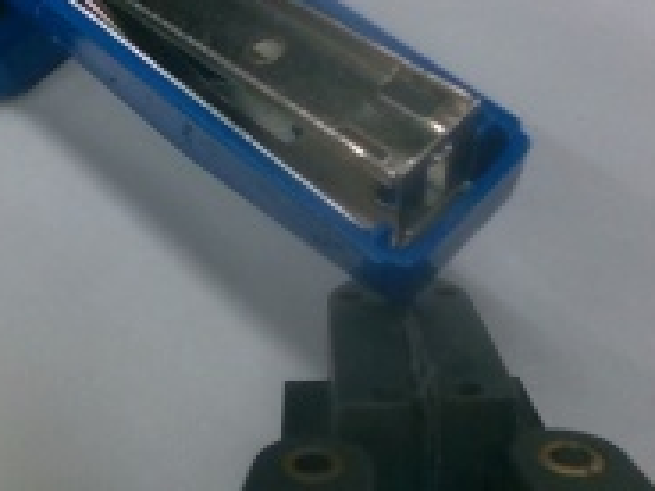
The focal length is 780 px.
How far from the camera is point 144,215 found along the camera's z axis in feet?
0.411

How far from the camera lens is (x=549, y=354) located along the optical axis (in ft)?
0.372

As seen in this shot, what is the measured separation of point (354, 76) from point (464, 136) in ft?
0.049

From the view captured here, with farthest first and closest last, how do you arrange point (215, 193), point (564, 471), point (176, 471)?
point (215, 193)
point (176, 471)
point (564, 471)

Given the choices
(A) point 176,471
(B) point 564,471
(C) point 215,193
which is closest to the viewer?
(B) point 564,471

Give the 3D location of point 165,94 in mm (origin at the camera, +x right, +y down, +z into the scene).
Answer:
(-20, -19, 99)

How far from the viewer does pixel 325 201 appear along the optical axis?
0.091 meters

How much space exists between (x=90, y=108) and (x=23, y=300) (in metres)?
0.037

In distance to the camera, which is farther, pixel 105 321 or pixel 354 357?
pixel 105 321

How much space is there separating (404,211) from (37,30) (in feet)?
0.258

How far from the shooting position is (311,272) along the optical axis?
12.0 centimetres

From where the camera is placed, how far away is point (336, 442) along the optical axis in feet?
0.232

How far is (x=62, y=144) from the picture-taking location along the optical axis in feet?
0.434

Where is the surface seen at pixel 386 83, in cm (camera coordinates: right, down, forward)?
(0.7, -1.9, 9.1)

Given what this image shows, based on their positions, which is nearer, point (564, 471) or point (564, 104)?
point (564, 471)

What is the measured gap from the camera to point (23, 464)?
107 mm

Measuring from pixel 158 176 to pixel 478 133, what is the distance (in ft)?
0.196

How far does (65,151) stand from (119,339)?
0.036 meters

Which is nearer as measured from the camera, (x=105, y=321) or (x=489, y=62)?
(x=105, y=321)

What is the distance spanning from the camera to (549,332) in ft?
0.377

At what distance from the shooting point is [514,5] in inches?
5.67

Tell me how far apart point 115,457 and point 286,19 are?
0.209 feet

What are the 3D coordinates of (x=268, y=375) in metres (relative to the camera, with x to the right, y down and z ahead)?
(-0.009, 0.019, 0.112)
